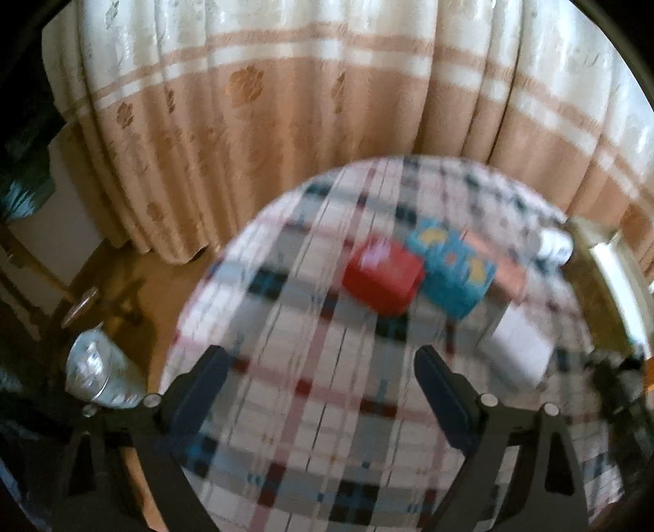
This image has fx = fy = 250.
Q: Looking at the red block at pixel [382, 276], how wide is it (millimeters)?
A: 44 millimeters
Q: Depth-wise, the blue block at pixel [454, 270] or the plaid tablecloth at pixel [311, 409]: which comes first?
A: the plaid tablecloth
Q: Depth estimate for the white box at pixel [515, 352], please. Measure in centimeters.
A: 11.5 centimeters
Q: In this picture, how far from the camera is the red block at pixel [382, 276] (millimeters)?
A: 134 millimeters
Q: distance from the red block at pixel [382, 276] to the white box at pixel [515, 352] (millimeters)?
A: 100 millimeters
